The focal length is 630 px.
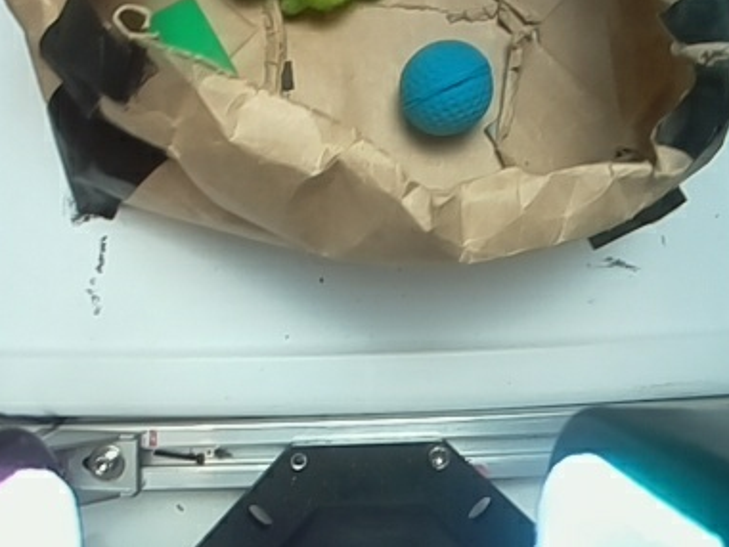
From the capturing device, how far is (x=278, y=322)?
0.286 m

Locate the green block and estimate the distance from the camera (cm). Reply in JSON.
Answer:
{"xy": [194, 31], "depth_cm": 27.4}

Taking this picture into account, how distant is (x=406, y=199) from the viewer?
189mm

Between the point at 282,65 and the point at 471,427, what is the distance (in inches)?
7.38

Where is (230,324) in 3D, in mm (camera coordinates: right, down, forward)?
(-60, 23, 283)

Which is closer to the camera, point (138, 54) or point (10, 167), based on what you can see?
point (138, 54)

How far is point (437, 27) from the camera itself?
30.0 centimetres

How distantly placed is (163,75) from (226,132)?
27 mm

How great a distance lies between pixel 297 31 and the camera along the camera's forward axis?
29.3 cm

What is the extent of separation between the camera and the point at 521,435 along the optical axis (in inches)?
11.65

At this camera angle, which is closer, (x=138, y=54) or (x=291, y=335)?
(x=138, y=54)

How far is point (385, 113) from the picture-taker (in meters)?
0.296

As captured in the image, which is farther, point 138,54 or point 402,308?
point 402,308

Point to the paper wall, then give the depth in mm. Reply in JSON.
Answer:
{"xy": [282, 169], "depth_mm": 185}

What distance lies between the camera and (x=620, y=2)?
29.9 centimetres

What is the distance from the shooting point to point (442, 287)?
294mm

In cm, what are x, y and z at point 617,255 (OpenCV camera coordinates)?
(11.7, -0.8, 30.4)

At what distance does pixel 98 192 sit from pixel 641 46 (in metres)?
0.260
